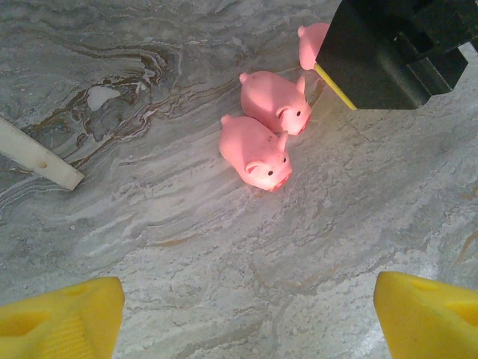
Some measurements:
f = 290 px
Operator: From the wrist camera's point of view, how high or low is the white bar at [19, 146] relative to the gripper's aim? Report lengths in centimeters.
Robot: up 3.0
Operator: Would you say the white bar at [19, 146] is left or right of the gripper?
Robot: left
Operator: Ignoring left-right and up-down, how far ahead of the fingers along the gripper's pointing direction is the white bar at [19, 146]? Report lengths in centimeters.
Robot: 5.1
